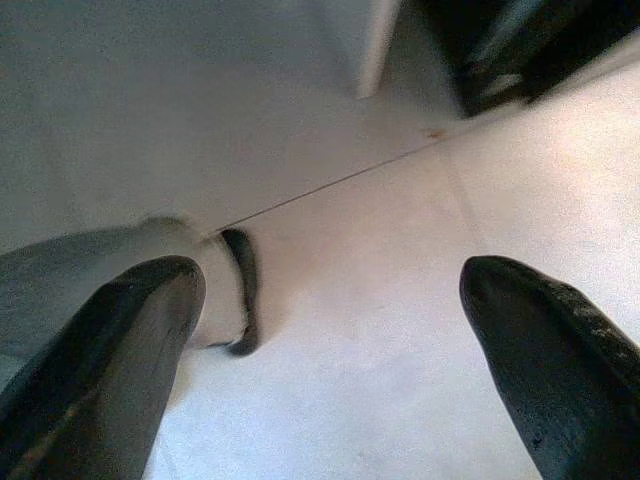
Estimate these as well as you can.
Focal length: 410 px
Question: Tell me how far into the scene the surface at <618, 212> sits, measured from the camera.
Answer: Approximately 60.8 centimetres

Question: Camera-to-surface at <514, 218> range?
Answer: Approximately 60.9 centimetres

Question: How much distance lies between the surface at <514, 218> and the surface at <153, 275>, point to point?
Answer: Approximately 62.3 centimetres

